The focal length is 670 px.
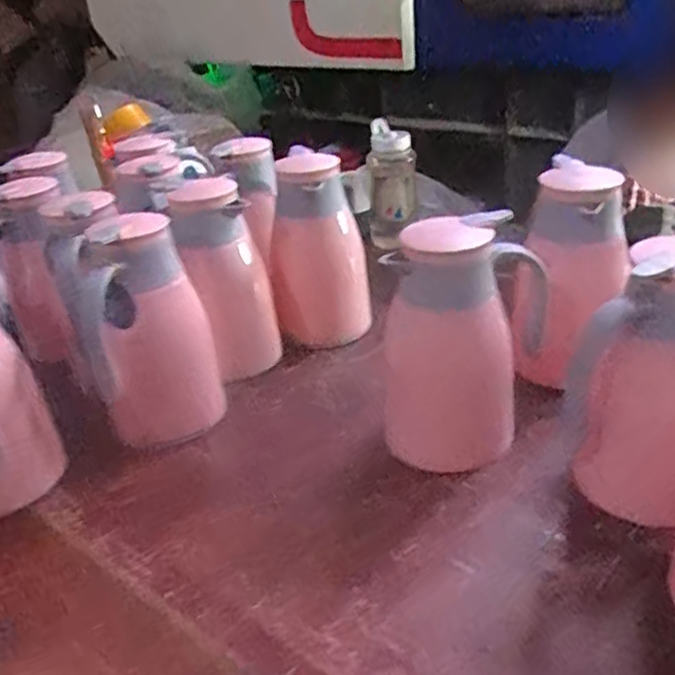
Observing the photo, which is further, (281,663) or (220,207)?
(220,207)

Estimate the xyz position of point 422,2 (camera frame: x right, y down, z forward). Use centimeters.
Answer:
(23.3, -92.3, 183.9)

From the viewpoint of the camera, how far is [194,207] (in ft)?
2.65

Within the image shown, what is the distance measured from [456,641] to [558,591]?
103 mm

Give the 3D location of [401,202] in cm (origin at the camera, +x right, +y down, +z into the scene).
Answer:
(11.6, -24.4, 120.2)

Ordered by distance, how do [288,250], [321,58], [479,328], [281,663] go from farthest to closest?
[321,58], [288,250], [479,328], [281,663]

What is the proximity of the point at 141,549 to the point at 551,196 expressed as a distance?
57.9 cm

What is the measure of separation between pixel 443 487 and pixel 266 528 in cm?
18.2

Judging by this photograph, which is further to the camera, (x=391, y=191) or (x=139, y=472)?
(x=391, y=191)

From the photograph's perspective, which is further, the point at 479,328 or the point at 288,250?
the point at 288,250

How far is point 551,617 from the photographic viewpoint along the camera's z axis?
54.8 cm

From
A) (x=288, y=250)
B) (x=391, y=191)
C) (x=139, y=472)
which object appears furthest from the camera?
(x=391, y=191)

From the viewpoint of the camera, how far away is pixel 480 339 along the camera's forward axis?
66.9 cm

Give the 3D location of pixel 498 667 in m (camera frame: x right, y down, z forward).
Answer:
(0.123, 0.252, 0.511)

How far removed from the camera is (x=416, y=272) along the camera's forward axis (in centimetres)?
64.2

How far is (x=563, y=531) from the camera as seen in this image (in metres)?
0.62

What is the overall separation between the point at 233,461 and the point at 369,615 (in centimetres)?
26.7

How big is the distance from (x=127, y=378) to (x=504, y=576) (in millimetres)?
454

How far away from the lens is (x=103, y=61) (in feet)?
7.80

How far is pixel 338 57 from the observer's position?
8.253 ft

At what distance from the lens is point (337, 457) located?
74.7 cm

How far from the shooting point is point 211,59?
2.62 meters

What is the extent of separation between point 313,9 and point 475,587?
2.04 meters
